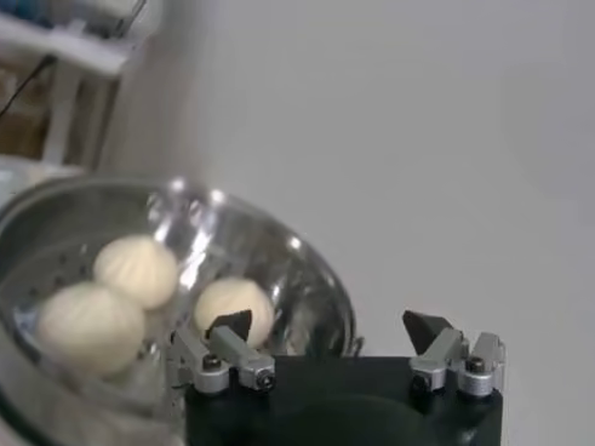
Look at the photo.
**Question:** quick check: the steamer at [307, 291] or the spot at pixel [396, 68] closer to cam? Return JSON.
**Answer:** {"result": "steamer at [307, 291]"}

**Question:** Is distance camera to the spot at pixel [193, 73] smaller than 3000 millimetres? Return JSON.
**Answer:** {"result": true}

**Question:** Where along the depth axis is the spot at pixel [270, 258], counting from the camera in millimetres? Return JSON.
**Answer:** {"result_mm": 467}

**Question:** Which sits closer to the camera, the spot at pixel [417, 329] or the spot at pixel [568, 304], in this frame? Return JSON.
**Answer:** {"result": "spot at pixel [417, 329]"}

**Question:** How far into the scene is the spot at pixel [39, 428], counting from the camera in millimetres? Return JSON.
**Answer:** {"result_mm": 238}

